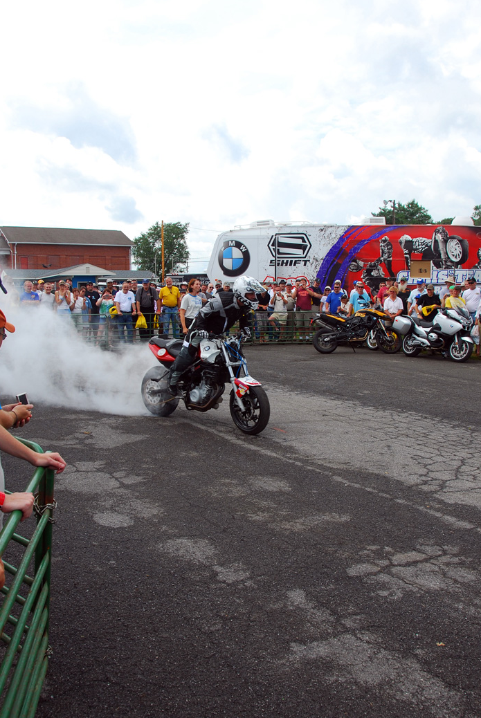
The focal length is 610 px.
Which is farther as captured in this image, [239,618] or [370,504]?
[370,504]

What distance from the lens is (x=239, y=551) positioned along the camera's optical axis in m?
4.00

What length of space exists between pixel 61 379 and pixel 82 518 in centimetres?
651

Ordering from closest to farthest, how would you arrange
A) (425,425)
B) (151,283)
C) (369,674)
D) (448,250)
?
1. (369,674)
2. (425,425)
3. (151,283)
4. (448,250)

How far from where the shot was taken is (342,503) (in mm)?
4958

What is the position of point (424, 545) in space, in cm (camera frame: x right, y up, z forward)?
(125, -127, 412)

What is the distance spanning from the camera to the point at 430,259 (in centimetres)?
2116

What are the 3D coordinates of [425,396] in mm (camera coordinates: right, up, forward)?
(3085, -616, 10092)

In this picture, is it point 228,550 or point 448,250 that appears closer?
point 228,550

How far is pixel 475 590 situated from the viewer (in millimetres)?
3514

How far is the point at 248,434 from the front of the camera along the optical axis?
7.28 metres

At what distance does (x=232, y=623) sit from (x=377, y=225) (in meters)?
20.2

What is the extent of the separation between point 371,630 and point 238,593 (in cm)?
78

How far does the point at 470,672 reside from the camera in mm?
2748

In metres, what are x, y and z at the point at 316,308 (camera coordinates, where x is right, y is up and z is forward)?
(2.61, 1.74, 20.79)

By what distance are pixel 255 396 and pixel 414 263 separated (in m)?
15.8

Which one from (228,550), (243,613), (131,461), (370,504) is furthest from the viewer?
(131,461)

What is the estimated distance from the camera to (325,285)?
72.3 feet

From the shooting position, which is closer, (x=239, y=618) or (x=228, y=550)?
(x=239, y=618)

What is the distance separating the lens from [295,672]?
2.74m

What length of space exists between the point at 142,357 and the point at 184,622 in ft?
25.3

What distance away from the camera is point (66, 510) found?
4724 millimetres

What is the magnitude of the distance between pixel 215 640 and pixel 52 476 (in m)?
1.25
